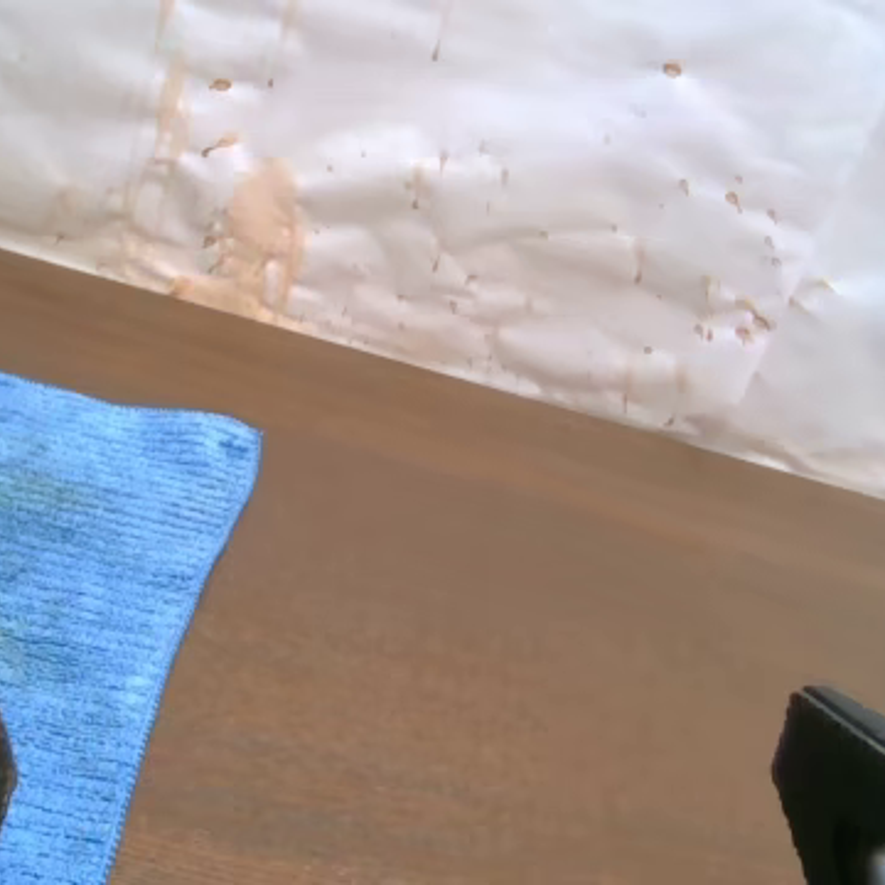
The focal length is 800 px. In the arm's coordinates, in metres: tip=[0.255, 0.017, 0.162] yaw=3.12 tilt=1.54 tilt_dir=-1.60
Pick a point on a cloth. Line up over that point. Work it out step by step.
Cloth: at (6, 576)
Going straight down, the gripper lands: below the image
Gap right in the image ≈ -0.123 m
Gap up in the image ≈ 0.184 m
Image right, in the arm's axes = (cos(yaw), sin(yaw)) = (cos(3.12), sin(3.12)) = (-1.000, 0.022)
Image up, in the arm's axes = (-sin(yaw), cos(yaw)) = (-0.022, -1.000)
Move = gap right × image right + gap up × image up = -0.123 × (-1.000, 0.022) + 0.184 × (-0.022, -1.000) = (0.119, -0.187) m
Target = tip + move = (0.255, 0.017) + (0.119, -0.187) = (0.374, -0.170) m
Length of the move = √(0.119² + (-0.187)²) = 0.222 m
Lined up already (within 0.02 m)? 0.222 ≥ 0.02, so no
